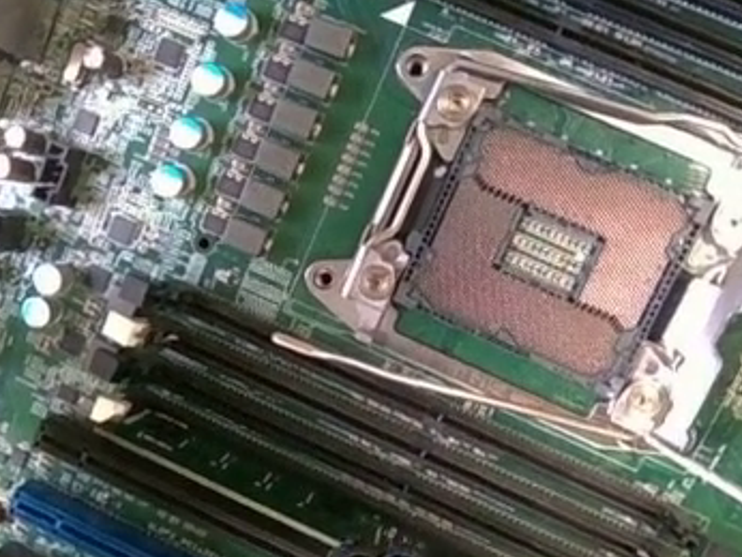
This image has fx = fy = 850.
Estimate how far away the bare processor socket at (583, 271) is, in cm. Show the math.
Actual size ≈ 8.4 cm
Endpoints: (388, 174), (716, 338)
Apparent size = sqrt((716 - 388)^2 + (338 - 174)^2) = 367 px
Distance = focal length * actual size / apparent size = 850 * 8.4 / 367 = 19.5 cm
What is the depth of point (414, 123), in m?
0.199
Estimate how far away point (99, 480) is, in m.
0.231
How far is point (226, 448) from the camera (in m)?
0.210
